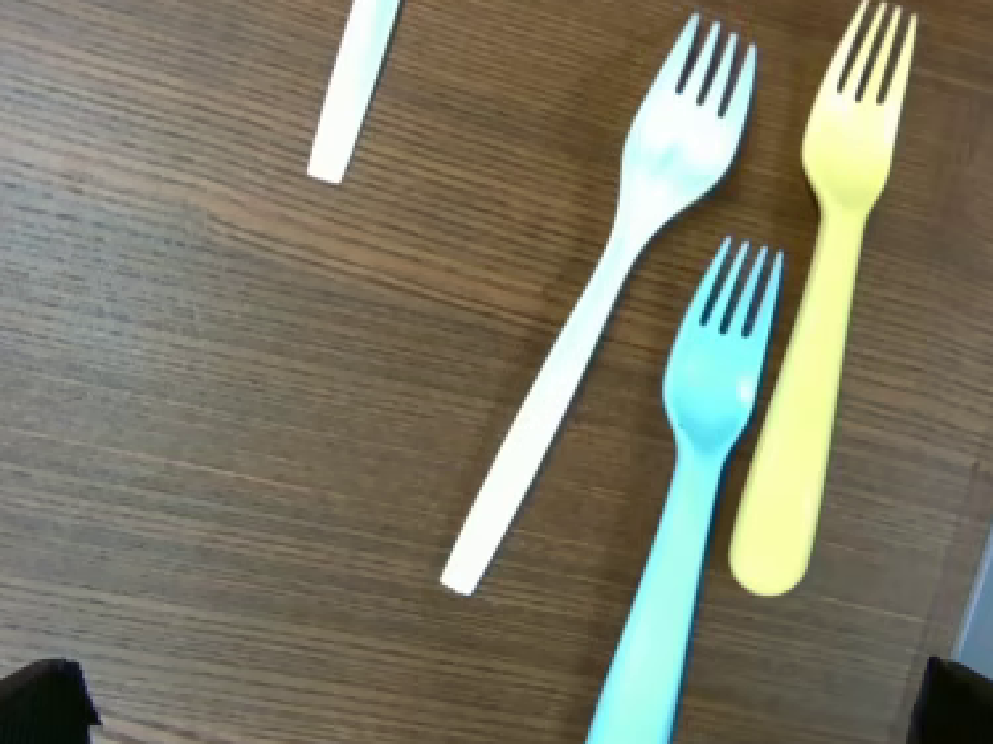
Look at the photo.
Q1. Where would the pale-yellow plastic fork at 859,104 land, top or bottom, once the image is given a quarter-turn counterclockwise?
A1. Top

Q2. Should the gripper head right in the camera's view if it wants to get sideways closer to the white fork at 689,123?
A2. Yes

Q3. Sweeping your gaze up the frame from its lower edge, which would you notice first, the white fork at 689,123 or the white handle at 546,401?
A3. The white handle

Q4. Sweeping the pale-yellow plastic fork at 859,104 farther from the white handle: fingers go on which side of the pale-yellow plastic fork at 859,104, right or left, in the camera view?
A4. Left

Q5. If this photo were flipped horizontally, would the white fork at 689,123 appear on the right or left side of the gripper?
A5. Left

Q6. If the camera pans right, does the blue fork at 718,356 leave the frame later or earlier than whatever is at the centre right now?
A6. Later

